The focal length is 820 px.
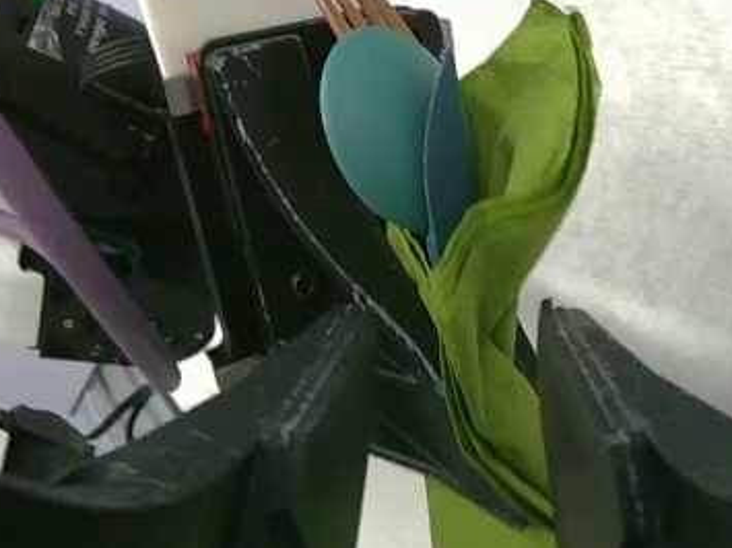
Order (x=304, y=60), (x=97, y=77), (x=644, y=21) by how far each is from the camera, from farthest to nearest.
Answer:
(x=644, y=21), (x=97, y=77), (x=304, y=60)

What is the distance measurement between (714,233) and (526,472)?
0.622ft

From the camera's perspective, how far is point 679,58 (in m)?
0.359

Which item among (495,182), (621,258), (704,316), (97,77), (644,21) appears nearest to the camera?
(495,182)

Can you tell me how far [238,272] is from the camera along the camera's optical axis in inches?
8.76

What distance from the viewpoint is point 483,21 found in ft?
1.648

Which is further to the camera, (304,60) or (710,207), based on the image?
(710,207)

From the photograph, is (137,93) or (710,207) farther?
(710,207)

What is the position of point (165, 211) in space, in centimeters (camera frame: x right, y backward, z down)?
(-7.1, -30.0, -2.3)

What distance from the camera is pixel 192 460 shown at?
3.13 inches

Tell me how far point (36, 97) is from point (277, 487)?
207 millimetres

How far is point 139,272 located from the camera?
30.1cm

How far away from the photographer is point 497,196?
163 mm

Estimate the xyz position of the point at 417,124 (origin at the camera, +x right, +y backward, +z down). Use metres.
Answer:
(0.011, -0.162, -0.030)

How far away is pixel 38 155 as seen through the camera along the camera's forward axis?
26.3 cm

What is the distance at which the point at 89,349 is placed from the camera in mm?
334

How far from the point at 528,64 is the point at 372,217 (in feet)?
0.163

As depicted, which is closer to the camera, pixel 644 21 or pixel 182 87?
pixel 182 87

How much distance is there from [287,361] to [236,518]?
0.150 ft

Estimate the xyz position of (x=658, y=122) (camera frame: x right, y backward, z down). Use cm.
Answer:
(13.4, -35.6, -6.9)

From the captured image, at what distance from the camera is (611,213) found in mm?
361

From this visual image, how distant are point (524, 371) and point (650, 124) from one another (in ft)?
0.755

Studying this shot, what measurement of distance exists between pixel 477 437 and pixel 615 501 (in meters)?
0.087
